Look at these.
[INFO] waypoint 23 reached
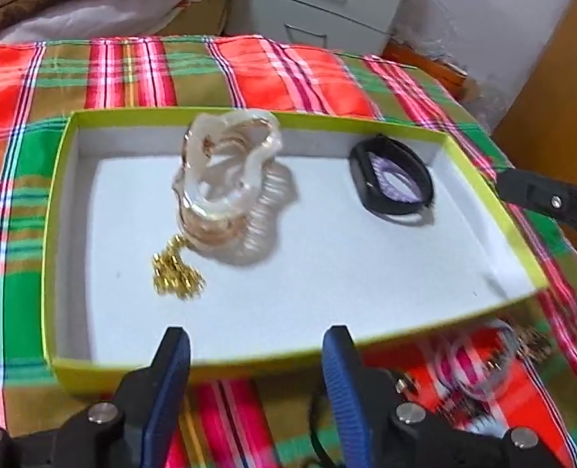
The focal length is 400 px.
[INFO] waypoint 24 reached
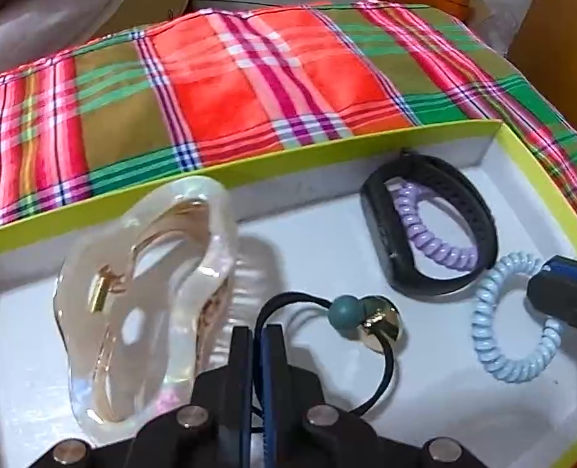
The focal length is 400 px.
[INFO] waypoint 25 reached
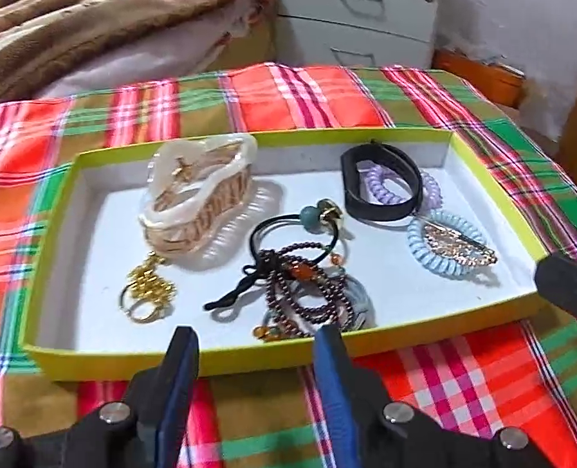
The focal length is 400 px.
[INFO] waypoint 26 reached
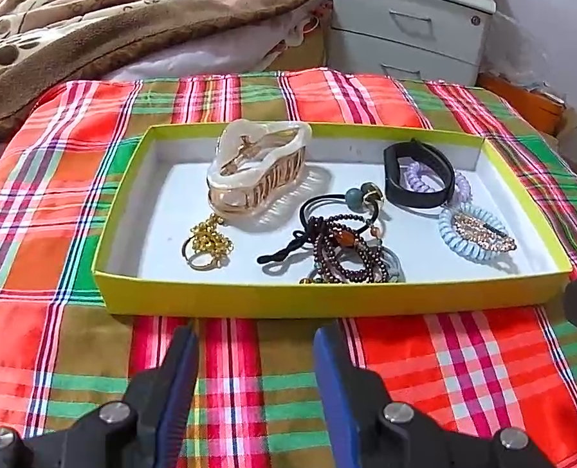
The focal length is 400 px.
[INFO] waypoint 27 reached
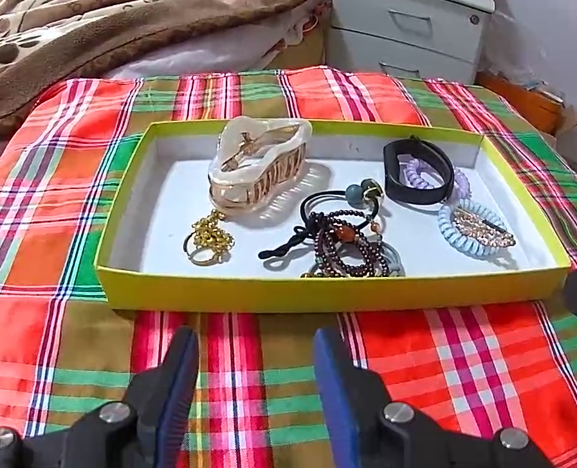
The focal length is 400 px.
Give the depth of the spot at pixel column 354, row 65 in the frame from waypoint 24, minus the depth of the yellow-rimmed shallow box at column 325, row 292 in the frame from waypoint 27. 4.5cm
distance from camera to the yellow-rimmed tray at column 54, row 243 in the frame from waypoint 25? 19.3cm
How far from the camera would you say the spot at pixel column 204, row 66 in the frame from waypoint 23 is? 30.0cm
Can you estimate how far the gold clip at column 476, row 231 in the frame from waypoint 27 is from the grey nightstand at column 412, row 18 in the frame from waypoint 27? 77.8cm
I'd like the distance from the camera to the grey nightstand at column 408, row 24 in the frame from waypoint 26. 82.5cm
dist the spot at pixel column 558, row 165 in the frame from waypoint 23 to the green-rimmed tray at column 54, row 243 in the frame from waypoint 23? 121.2cm
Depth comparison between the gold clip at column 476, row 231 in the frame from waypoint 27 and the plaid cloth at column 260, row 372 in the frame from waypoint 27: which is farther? the gold clip
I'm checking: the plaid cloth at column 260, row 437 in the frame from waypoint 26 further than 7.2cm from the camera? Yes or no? yes
